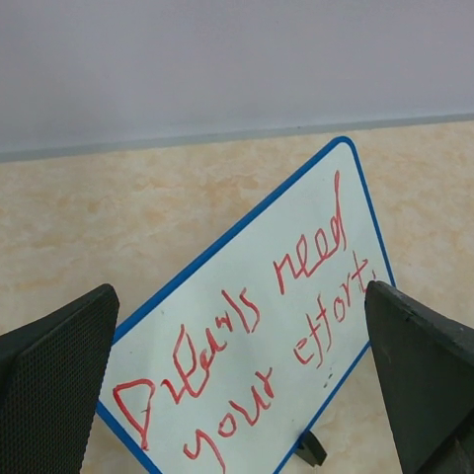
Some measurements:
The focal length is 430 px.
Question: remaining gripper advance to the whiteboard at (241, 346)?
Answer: 0.063 metres.

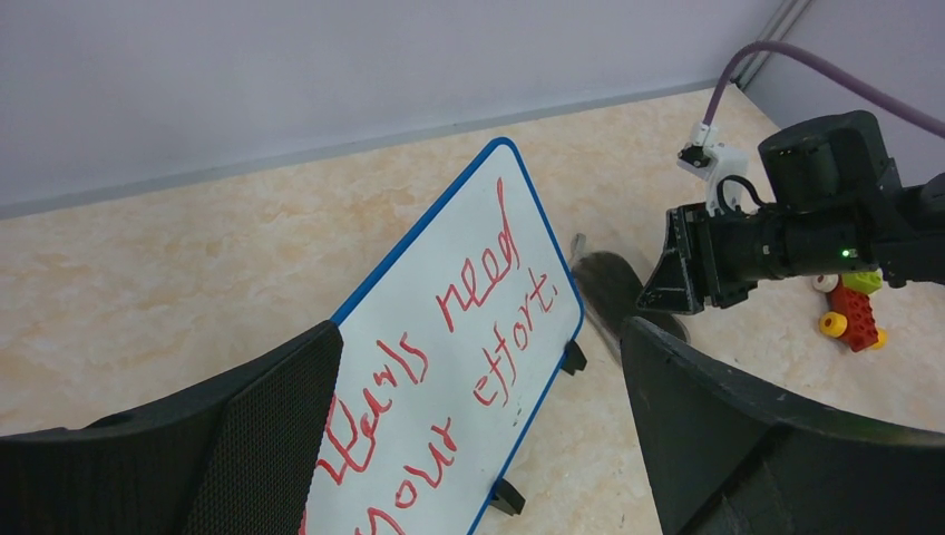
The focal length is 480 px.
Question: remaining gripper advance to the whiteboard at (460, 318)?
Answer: 0.110 metres.

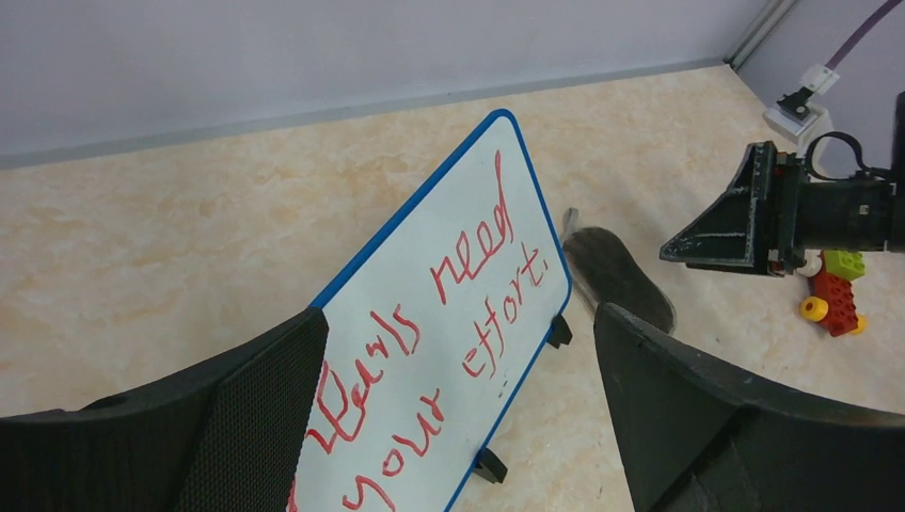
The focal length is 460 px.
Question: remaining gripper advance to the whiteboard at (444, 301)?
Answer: 0.099 metres.

